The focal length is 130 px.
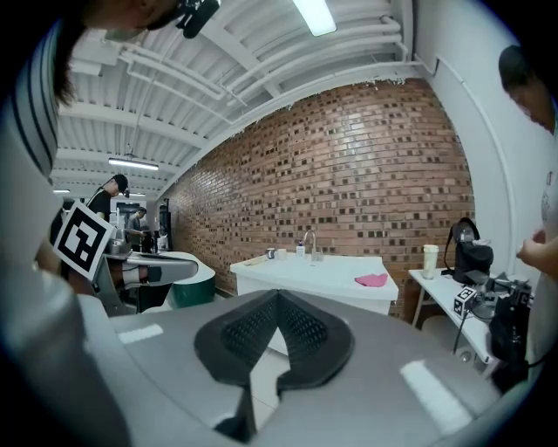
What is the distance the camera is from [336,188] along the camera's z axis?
3.337 ft

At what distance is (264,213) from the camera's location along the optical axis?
1395 millimetres

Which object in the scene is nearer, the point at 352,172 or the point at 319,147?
the point at 352,172

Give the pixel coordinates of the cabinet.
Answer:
[318,280]

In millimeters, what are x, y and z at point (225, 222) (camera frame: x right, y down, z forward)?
(-753, -19, 1751)

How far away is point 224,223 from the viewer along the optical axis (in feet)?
5.766

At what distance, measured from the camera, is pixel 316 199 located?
3.635 feet

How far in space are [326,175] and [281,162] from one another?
50.1 cm

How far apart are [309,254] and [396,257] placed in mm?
697

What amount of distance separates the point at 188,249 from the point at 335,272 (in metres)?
2.850

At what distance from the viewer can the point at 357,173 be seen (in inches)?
36.46

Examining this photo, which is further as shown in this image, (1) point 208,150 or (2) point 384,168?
(1) point 208,150

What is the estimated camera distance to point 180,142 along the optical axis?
7.172 feet

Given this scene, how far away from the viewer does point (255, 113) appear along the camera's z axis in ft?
4.543

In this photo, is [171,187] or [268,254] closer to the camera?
[268,254]

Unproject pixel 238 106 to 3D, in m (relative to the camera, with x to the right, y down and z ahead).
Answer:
(-0.636, -1.800, 1.593)

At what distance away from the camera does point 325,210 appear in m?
1.066

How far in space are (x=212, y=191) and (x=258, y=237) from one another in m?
1.186
